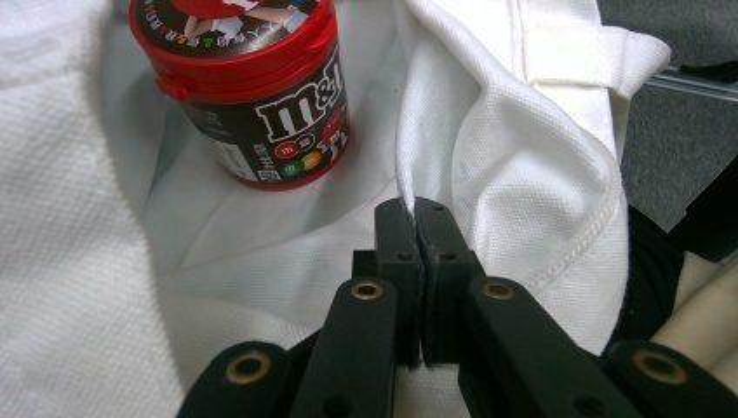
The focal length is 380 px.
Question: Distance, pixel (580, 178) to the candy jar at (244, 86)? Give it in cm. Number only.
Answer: 9.8

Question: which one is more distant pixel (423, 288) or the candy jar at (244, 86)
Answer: candy jar at (244, 86)

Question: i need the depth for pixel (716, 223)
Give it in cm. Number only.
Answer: 30.9

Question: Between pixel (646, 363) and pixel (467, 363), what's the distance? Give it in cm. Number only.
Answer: 2.9

